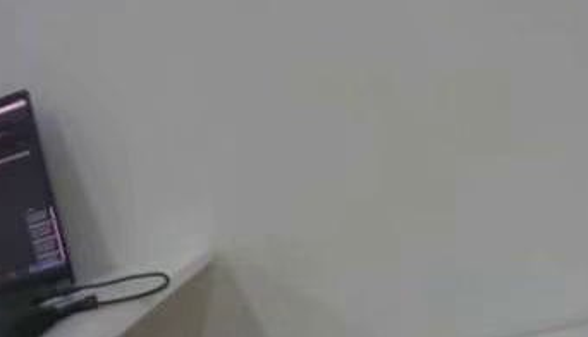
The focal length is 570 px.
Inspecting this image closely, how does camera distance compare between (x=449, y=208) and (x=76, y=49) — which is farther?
(x=76, y=49)

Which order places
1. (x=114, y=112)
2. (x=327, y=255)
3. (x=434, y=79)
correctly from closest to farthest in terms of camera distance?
(x=434, y=79) < (x=327, y=255) < (x=114, y=112)

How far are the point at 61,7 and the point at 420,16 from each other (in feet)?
1.452

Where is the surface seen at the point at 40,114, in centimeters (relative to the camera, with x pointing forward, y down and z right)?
(77.3, -6.7, -32.5)

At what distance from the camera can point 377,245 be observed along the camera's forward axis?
26.86 inches

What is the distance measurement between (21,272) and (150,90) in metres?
0.296

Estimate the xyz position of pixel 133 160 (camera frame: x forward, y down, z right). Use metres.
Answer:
(0.748, -0.008, -0.203)

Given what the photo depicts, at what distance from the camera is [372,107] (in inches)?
26.24

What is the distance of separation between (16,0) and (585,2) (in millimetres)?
680

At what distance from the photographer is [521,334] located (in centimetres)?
64.6

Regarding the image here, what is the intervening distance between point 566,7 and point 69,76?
600 mm

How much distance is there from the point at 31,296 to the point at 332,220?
0.364m

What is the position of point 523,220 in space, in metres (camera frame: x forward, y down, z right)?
(0.636, 0.061, 0.269)

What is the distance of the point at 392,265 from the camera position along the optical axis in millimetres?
680

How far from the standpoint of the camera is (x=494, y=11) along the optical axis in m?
0.622

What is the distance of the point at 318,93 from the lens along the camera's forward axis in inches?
26.77

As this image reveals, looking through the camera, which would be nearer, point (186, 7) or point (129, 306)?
point (129, 306)

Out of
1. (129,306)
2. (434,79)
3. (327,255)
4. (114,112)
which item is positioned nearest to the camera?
(129,306)

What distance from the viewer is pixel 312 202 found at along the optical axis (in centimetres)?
69.6

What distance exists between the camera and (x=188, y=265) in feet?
2.214

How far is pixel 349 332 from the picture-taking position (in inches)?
27.71

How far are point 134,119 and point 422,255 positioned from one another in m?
0.396

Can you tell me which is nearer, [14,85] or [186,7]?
[186,7]
